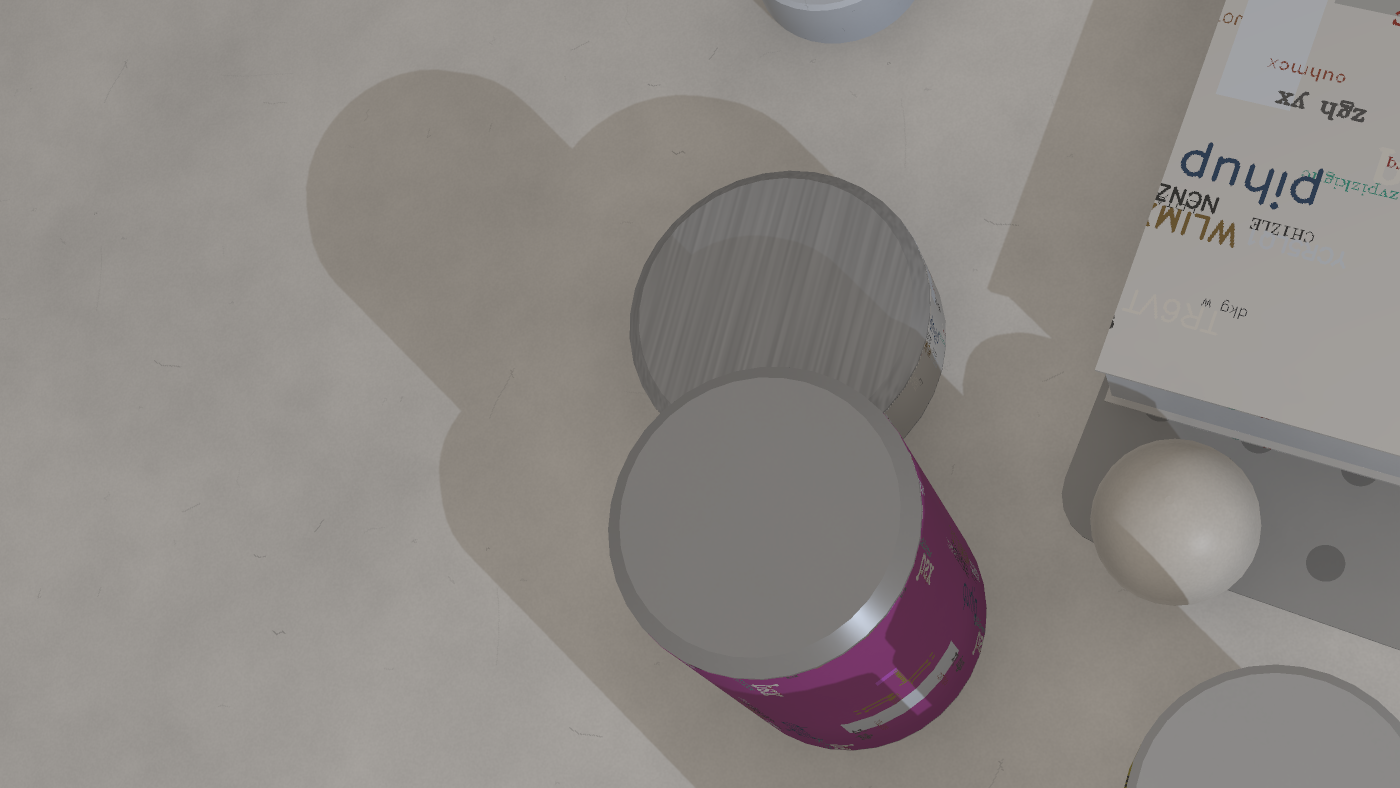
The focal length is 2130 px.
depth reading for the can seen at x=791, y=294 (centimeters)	58
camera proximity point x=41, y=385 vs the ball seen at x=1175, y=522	ball seen at x=1175, y=522
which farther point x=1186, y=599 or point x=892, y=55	point x=892, y=55
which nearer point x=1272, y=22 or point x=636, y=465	point x=636, y=465
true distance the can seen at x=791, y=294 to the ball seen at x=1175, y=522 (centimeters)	12
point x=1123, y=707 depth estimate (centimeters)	56
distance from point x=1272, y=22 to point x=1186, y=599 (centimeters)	16
